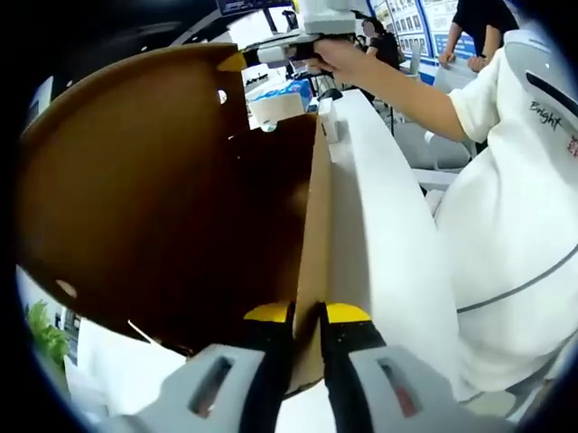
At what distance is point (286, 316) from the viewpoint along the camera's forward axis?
8.8 centimetres

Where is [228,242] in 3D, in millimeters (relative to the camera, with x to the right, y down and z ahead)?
(-88, 27, 213)

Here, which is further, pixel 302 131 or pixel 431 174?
pixel 431 174

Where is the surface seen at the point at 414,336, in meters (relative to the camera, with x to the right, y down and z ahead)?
(0.092, 0.097, 0.114)

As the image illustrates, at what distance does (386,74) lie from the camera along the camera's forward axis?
183 mm

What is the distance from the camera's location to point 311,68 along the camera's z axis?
20.7 cm

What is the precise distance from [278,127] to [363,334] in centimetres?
24.3

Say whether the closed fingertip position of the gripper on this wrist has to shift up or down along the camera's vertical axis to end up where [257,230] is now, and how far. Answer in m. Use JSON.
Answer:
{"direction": "up", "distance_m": 0.037}

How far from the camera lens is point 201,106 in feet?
0.618

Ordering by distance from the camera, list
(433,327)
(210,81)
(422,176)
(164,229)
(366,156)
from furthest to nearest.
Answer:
(422,176)
(366,156)
(210,81)
(164,229)
(433,327)

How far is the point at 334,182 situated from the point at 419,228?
134mm

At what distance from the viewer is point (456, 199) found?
0.180m

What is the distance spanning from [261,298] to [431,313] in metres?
0.157

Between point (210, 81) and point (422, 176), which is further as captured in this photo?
point (422, 176)

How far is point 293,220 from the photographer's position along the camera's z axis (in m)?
0.219

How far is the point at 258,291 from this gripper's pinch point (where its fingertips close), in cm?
6.6

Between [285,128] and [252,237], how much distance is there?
0.147 m

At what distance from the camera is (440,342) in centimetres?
10.0

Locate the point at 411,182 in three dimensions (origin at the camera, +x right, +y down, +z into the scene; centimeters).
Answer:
(14.5, -4.8, 22.0)

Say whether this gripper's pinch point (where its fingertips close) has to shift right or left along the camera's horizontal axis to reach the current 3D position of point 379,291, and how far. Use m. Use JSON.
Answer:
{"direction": "right", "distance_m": 0.072}

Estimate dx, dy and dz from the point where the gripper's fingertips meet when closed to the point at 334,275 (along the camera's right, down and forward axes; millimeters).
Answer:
(34, 4, 53)

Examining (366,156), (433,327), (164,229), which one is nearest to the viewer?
(433,327)

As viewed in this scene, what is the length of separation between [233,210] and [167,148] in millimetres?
121

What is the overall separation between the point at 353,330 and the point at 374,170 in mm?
233

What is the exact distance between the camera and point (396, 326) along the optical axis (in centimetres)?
12.6

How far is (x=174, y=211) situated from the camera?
16.5 centimetres

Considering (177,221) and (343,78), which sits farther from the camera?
(343,78)
